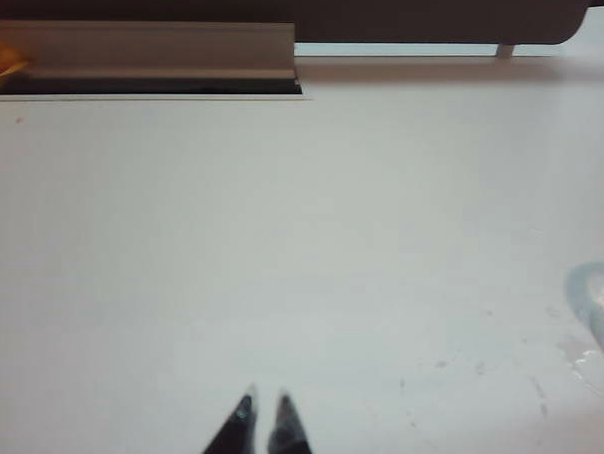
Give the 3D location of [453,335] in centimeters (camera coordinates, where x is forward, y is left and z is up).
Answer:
(25.6, -8.5, -6.1)

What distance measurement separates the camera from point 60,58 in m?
0.579

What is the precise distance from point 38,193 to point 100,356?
0.584 feet

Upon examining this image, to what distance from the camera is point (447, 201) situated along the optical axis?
364 millimetres

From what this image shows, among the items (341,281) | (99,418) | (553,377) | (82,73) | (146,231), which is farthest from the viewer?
(82,73)

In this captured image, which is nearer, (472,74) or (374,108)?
(374,108)

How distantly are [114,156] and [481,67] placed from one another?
49.0 cm

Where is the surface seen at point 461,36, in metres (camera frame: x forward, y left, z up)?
(0.643, -0.224, 0.268)

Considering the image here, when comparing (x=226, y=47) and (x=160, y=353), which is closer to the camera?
(x=160, y=353)

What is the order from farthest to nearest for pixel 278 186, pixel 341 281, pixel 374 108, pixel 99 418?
pixel 374 108, pixel 278 186, pixel 341 281, pixel 99 418

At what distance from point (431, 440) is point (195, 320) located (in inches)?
5.44

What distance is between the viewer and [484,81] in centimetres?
58.1

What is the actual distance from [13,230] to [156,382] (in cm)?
17.3

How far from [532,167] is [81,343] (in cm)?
38.4

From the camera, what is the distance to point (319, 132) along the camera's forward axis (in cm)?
45.4

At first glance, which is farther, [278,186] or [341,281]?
[278,186]

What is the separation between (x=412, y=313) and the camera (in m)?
0.268

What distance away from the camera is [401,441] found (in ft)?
0.677

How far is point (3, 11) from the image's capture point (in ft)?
1.865

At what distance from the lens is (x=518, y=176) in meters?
0.398

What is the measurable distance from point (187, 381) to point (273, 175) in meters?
0.203

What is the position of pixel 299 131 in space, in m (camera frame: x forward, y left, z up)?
(0.455, 0.002, 0.096)

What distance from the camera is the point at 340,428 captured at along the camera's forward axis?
211mm
